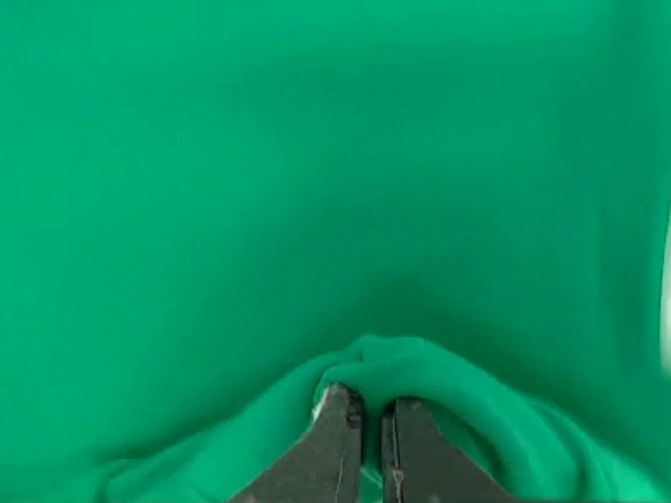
i need the depth for the surface at (634, 290)
[cm] That's 19.3 centimeters.
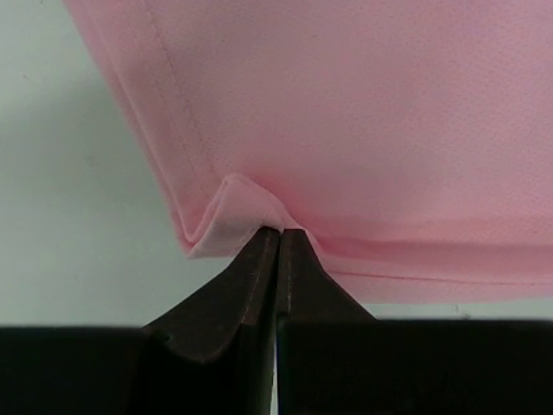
i need the depth for the surface at (392, 233)
[cm] That's 15.4 centimeters.
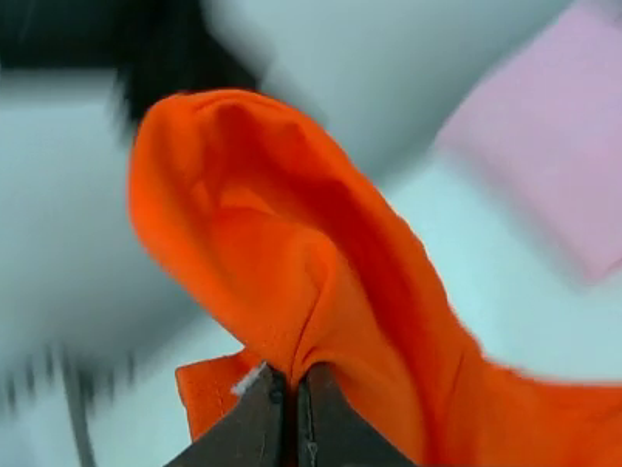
i need the depth for the surface at (491, 40)
[cm] That's 68.9 centimeters.
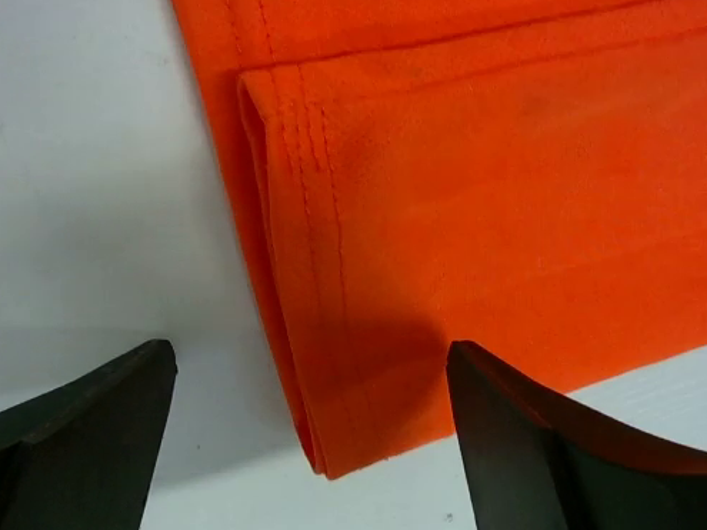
i need the depth for the surface at (424, 165)
[cm] That's 13.8 centimeters.
